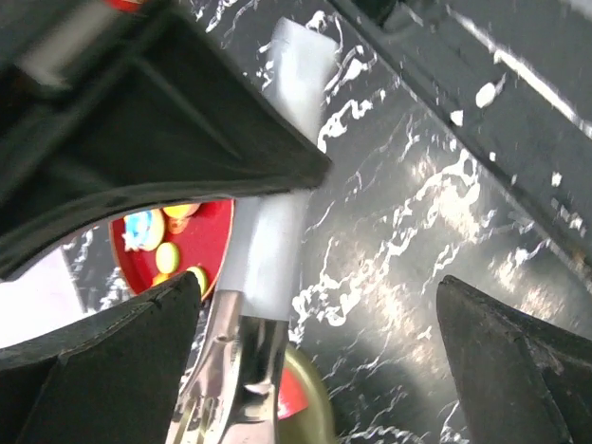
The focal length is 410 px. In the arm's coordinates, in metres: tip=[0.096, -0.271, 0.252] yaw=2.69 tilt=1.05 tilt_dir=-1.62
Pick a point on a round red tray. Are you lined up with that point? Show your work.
Round red tray: pixel (201, 242)
Where the gripper would land if it went straight down: (477, 263)
Offset right in the image: about -0.362 m
Offset up in the image: about 0.021 m
Image right, in the arm's axes = (cos(yaw), sin(yaw)) = (cos(2.69), sin(2.69)) = (-0.900, 0.436)
Image up, in the arm's axes = (-sin(yaw), cos(yaw)) = (-0.436, -0.900)
Move = offset right * image right + offset up * image up = -0.362 * (-0.900, 0.436) + 0.021 * (-0.436, -0.900) = (0.317, -0.177) m
Target = tip + move = (0.096, -0.271) + (0.317, -0.177) = (0.413, -0.448) m
Distance to move = sqrt(0.317^2 + (-0.177)^2) = 0.363 m
Lined up (within 0.02 m)? 0.363 >= 0.02, so no
